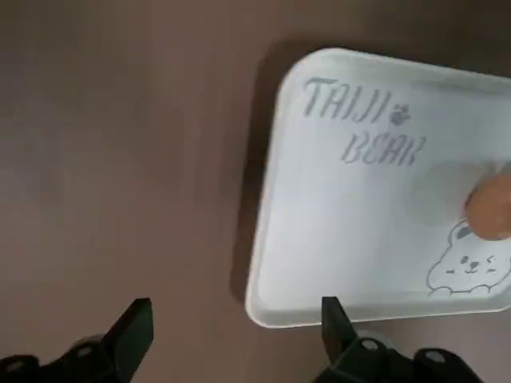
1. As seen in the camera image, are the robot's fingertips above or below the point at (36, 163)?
In the camera image, the robot's fingertips are below the point at (36, 163).
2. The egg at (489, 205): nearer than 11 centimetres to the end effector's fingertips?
No.
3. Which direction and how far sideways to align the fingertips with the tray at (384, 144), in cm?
I'd say 10.2 centimetres to the right.
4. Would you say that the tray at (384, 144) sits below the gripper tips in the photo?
No.
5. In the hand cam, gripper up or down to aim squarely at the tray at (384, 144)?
Up, in its own frame.
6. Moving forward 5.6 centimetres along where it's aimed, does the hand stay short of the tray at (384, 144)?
Yes.
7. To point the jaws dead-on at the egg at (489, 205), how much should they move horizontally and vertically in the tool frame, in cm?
It's 20.4 centimetres to the right and 3.2 centimetres up in the gripper's frame.
